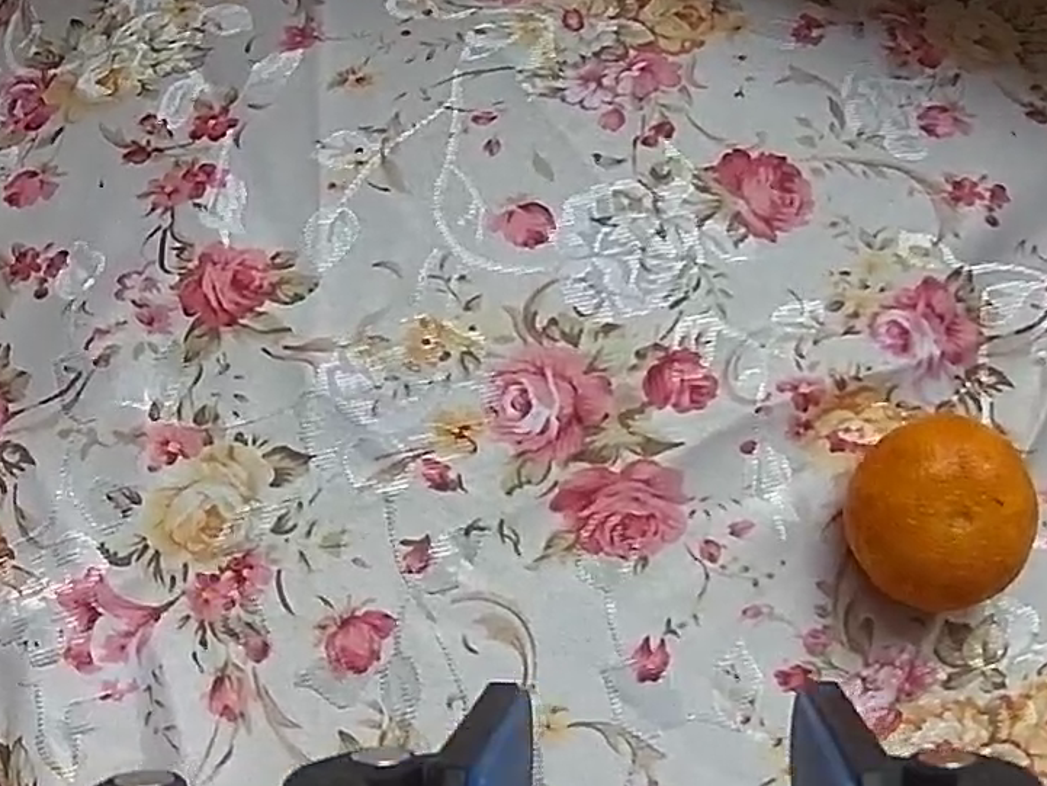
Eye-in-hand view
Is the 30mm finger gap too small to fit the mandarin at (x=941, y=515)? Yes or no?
Yes.
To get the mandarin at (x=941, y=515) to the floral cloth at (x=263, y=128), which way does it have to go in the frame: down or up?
Up.
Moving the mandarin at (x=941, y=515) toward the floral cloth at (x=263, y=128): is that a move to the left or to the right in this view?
Left.
